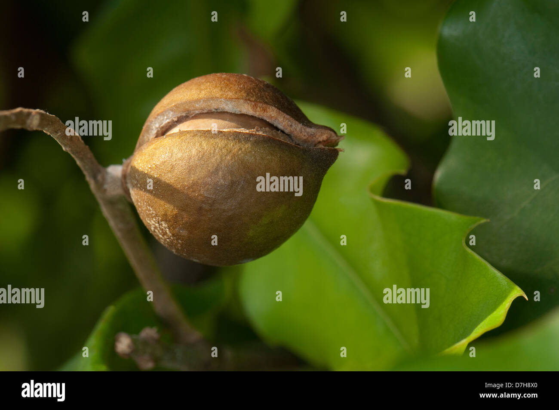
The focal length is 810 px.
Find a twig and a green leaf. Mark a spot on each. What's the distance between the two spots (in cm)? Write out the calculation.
Twig: at (200, 354), depth ~ 16.9 cm
Green leaf: at (372, 267), depth ~ 17.0 cm
Difference across the image ~ 4.0 cm
Depth difference = 17.0 - 16.9 = 0.1 cm
Total distance = sqrt(difference across the image**2 + depth difference**2) = sqrt(4.0**2 + 0.1**2) = 4.0 cm
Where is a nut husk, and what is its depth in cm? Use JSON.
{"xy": [225, 169], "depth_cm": 13.0}
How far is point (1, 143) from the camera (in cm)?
22.6
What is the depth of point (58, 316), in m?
0.225
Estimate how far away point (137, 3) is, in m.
0.207
